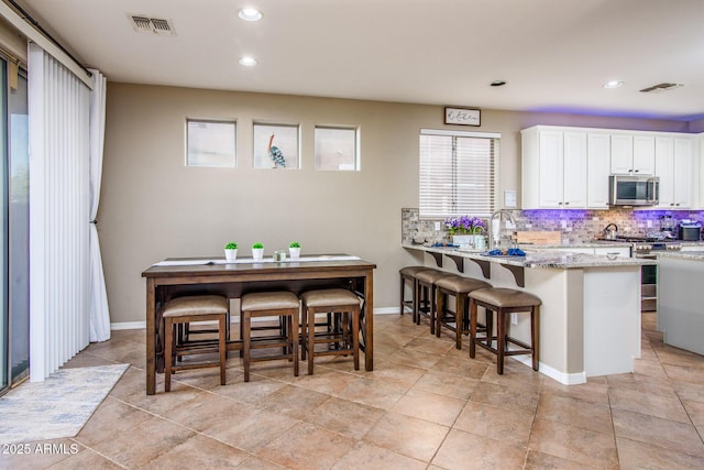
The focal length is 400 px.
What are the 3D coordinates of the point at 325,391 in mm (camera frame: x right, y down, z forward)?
(-185, 1071, 2725)

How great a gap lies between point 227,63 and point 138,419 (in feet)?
9.95

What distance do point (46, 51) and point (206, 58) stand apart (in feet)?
3.86

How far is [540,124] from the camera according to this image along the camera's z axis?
17.8 ft

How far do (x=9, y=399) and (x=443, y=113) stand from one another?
504cm

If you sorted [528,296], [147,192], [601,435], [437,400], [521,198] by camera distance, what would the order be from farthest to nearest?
[521,198]
[147,192]
[528,296]
[437,400]
[601,435]

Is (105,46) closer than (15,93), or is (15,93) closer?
(15,93)

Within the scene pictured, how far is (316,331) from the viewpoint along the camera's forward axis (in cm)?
429

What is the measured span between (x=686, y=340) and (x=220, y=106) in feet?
17.1

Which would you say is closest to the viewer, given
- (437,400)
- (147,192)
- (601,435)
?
(601,435)

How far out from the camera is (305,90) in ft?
14.9

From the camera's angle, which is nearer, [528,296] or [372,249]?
[528,296]

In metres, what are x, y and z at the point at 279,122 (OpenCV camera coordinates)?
(-0.86, -1.34, 4.73)

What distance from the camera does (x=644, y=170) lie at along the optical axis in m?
5.45

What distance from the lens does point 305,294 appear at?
3.16 m

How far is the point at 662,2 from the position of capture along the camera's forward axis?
105 inches

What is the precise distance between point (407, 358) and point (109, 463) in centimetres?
222

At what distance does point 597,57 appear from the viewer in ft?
11.8

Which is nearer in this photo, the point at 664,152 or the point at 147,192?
the point at 147,192

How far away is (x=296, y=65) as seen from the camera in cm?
379

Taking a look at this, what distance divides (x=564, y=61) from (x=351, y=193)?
8.43ft

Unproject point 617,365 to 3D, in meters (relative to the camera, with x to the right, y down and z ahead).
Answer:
(2.01, 0.99, 3.01)

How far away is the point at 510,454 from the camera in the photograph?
1.96 meters
